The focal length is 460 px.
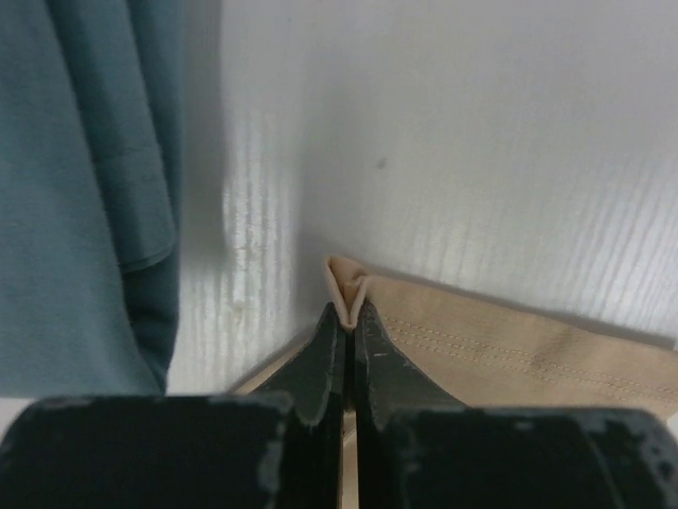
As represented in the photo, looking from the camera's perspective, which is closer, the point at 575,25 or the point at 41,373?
the point at 41,373

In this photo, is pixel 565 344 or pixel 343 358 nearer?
pixel 343 358

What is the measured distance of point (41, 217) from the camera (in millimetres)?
89

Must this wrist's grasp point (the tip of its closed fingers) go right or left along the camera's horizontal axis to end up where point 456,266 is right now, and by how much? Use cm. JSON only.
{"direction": "right", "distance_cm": 3.4}

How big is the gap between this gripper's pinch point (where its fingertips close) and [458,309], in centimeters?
3.5

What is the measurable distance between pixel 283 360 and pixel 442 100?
9.8 cm

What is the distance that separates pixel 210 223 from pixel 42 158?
0.060m

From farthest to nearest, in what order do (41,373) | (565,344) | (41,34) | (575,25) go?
(565,344), (575,25), (41,373), (41,34)

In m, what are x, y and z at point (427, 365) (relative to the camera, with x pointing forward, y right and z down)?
(0.157, 0.030, 0.038)

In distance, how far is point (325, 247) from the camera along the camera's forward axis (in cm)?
14.6

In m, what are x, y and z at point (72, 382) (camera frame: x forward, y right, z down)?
(0.103, -0.059, 0.028)

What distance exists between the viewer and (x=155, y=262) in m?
0.106

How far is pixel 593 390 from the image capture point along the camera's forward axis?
15.9 cm

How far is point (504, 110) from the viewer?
131 millimetres

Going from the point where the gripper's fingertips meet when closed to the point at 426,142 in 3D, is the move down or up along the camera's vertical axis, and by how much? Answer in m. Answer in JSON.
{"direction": "up", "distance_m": 0.052}

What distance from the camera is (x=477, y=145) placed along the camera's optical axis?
0.135 metres

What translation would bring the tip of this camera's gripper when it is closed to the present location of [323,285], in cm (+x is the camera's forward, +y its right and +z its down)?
(0.1, -0.9, -0.9)

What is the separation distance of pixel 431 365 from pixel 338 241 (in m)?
0.054

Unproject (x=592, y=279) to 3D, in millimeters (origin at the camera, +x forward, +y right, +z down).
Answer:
(150, 85, 8)

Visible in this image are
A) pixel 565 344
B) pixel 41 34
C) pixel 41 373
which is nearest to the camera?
pixel 41 34

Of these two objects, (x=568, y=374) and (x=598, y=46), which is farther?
(x=568, y=374)

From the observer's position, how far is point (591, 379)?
15.7 cm

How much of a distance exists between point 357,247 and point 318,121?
0.040 m

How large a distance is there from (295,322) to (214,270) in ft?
0.103

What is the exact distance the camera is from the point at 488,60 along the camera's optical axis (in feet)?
0.417

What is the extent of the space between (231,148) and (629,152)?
120mm

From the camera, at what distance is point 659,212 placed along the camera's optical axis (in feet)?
0.465
